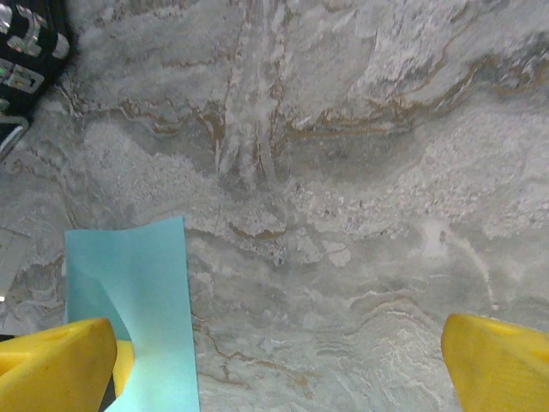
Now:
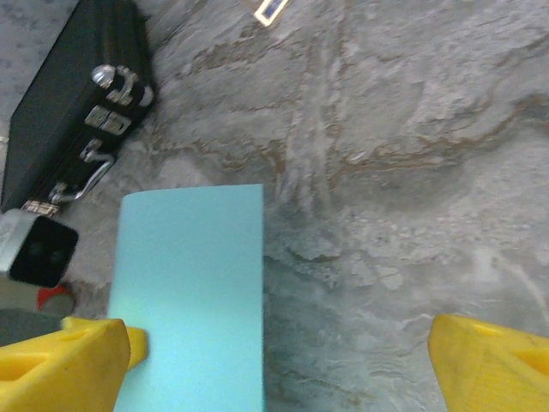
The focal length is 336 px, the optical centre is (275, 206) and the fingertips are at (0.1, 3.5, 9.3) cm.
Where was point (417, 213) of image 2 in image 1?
[365, 184]
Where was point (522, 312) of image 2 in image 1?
[467, 287]
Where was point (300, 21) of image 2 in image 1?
out of view
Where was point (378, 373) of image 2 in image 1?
[325, 353]
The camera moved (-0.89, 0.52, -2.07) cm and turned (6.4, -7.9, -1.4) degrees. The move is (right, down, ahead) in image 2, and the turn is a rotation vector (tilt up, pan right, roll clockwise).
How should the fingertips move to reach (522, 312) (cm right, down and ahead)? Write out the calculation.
Same point in image 1: (467, 287)
Lens distortion: small
Without the rotation = (467, 287) rotated by (-6.4, 7.9, 1.4) degrees = (540, 344)
Disparity in y = 344 - 312 = 32 px
Pixels from centre = 344 - 206 = 138 px
Depth = (focal length * move down - pixels from centre * move ahead) / disparity = (336 * 0.52 - 138 * (-2.07)) / 32 = (174.72 - (-285.66)) / 32 = 460.38 / 32 = 14.4 cm
Right of the camera = (x - centre x) * depth / focal length = (522 - 275) * 14.4 / 336 = 10.6 cm
Down from the camera = (y - centre y) * depth / focal length = (312 - 206) * 14.4 / 336 = 4.5 cm
Offset = (right, down, depth) - fingertips = (10.6, 4.5, 14.4) - (0.1, 3.5, 9.3) = (10.5, 1.0, 5.1) cm
Between the fingers? no
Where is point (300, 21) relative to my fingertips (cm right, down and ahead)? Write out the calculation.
Same point in image 1: out of view, so can't triangulate
Depth: about 26.8 cm
Right of the camera = (x - centre x) * depth / focal length = (300 - 275) * 26.8 / 336 = 2.0 cm
Down from the camera = (y - centre y) * depth / focal length = (21 - 206) * 26.8 / 336 = -14.8 cm
Offset = (right, down, depth) - fingertips = (2.0, -14.8, 26.8) - (0.1, 3.5, 9.3) = (1.9, -18.3, 17.5) cm
Between the fingers? no
